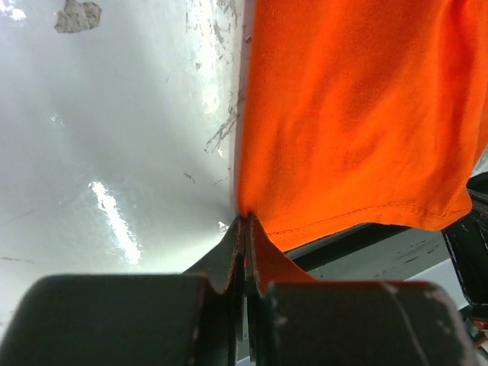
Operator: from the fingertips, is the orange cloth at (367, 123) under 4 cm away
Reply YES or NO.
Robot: NO
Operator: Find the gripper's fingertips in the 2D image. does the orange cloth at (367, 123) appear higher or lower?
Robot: higher
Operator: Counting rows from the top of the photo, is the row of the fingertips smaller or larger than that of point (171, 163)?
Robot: larger
